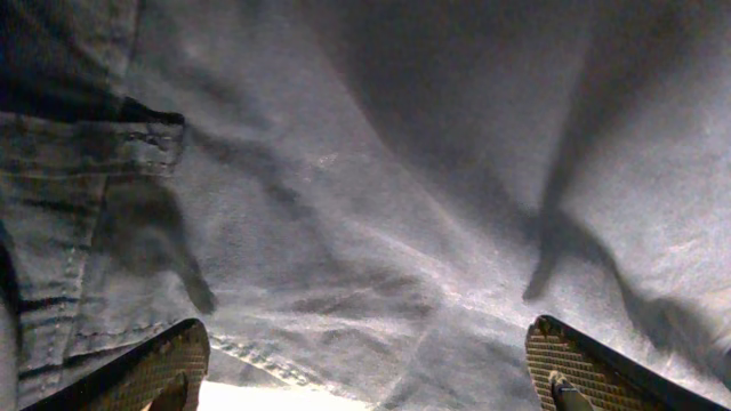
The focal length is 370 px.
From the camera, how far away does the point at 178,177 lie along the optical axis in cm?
8.6

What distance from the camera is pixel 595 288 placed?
12.9 cm

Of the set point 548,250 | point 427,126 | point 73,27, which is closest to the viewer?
point 73,27

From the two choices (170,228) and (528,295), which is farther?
(528,295)

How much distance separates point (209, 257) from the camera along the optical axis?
100 millimetres

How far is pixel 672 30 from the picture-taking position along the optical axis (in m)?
0.082

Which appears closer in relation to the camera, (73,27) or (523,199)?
(73,27)

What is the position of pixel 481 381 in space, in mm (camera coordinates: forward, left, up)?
(152, -47, -72)

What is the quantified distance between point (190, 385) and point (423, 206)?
0.073 m

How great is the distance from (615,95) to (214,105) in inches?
3.76

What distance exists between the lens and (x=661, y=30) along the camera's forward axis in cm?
8.2

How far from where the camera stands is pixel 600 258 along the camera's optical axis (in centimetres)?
12.2

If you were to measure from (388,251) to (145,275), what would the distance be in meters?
0.068

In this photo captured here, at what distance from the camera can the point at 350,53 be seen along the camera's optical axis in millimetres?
78

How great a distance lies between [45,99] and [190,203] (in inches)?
1.33

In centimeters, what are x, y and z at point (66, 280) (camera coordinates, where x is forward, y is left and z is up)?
(9.5, 7.8, -1.9)

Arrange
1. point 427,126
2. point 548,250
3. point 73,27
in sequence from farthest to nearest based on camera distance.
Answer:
point 548,250 > point 427,126 > point 73,27

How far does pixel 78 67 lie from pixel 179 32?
20mm

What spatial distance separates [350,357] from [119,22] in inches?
4.75

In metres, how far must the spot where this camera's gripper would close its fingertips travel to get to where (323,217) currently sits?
0.033

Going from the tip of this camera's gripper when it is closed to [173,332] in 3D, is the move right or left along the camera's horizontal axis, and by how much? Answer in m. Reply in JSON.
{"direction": "left", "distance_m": 0.042}

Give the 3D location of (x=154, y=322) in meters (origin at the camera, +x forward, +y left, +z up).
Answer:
(0.111, 0.064, -0.035)

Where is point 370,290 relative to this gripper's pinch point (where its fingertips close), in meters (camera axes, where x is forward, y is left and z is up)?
(0.024, -0.002, 0.007)

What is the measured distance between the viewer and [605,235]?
0.385ft

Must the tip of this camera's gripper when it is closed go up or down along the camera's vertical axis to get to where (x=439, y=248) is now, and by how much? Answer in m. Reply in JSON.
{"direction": "up", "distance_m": 0.021}

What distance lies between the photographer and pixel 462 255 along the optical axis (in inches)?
4.52

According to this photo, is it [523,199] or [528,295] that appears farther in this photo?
[528,295]
